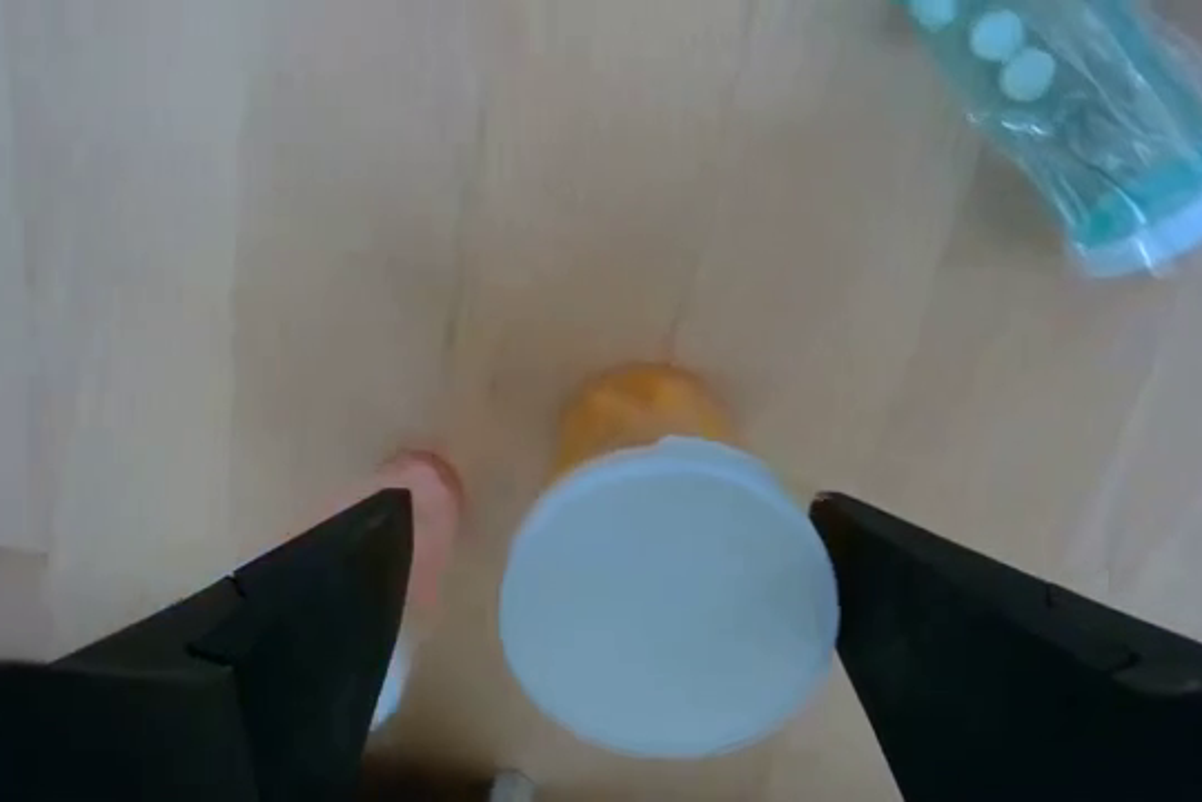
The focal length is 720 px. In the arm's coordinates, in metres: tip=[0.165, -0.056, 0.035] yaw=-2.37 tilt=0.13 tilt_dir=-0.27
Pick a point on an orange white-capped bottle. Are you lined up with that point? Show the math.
Orange white-capped bottle: at (662, 589)
Spot straight below the gripper: (611, 534)
Offset right in the picture ≈ 0.007 m
Offset up in the picture ≈ -0.001 m
Picture right, in the arm's axes = (cos(yaw), sin(yaw)) = (cos(-2.37), sin(-2.37)) = (-0.717, -0.697)
Picture up, in the arm's axes = (-sin(yaw), cos(yaw)) = (0.697, -0.717)
Move = offset right * picture right + offset up * picture up = 0.007 * (-0.717, -0.697) + (-0.001) * (0.697, -0.717) = (-0.006, -0.004) m
Goal = tip + move = (0.165, -0.056) + (-0.006, -0.004) = (0.159, -0.060) m
Distance to move = sqrt((-0.006)^2 + (-0.004)^2) = 0.007 m
Lined up (within 0.02 m)? 0.007 < 0.02, so yes
